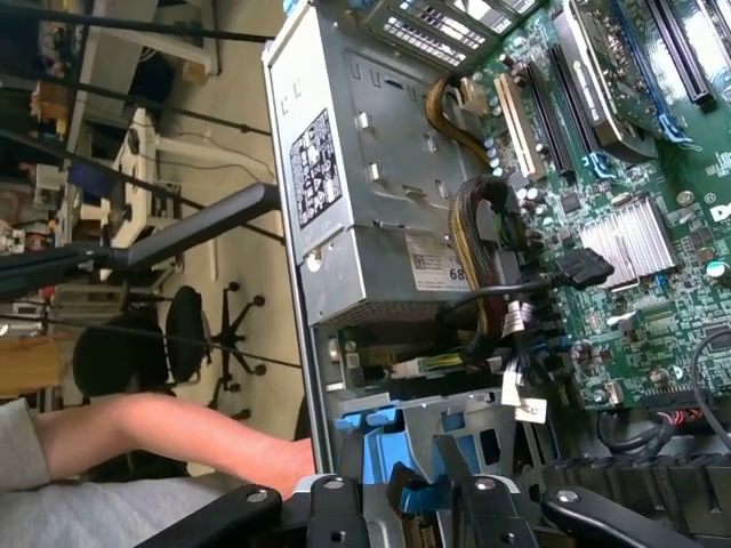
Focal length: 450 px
**Compute the depth of the surface at (x=266, y=305) in camera coordinates.
A) 1220.6 cm B) 275.1 cm C) 2571.2 cm D) 579.5 cm**
B

**please estimate depth for the surface at (x=295, y=409)
A) 748.3 cm B) 424.5 cm C) 240.8 cm D) 136.6 cm**
C

**i need the depth for the surface at (x=313, y=401)
A) 17.3 cm B) 28.1 cm**
B

**Checking: how far is the surface at (x=580, y=254) from the surface at (x=295, y=409)?
A) 1297.8 cm B) 412.3 cm C) 731.5 cm D) 232.4 cm**
D

**What distance is the surface at (x=580, y=254) from the camera at?
A) 17.5 cm B) 25.1 cm**
B

**When you look at this picture and think about how far things are from the camera, which would you say is nearer, the surface at (x=703, y=259) or the surface at (x=555, y=514)?
A) the surface at (x=703, y=259) B) the surface at (x=555, y=514)**
B

